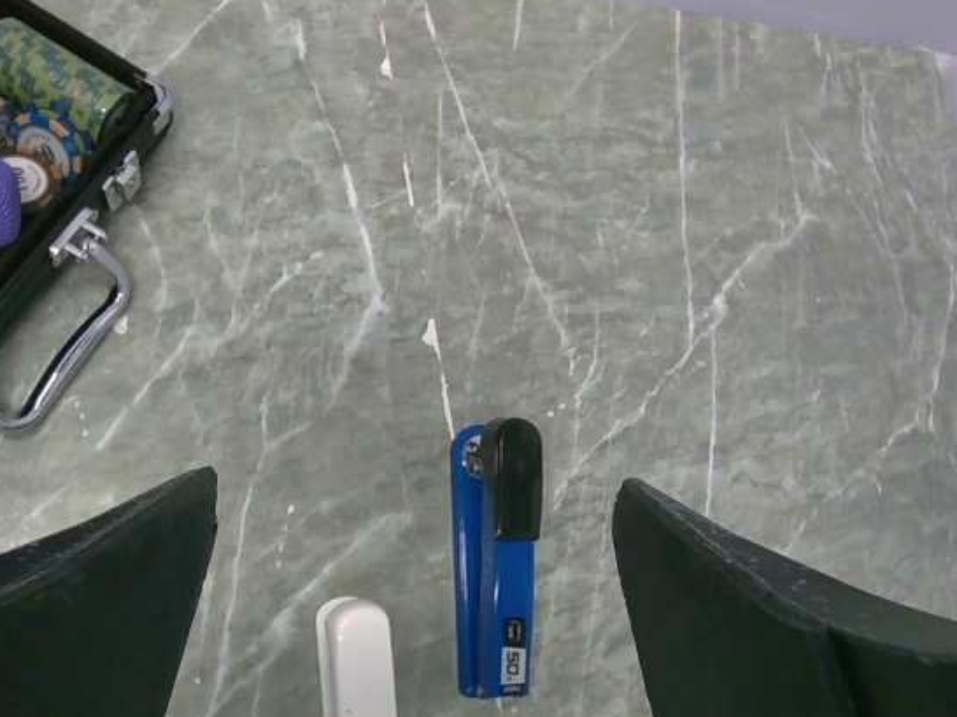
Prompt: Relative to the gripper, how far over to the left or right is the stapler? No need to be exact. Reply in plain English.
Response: About 3 centimetres right, I think.

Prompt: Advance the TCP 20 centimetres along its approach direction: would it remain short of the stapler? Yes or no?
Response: no

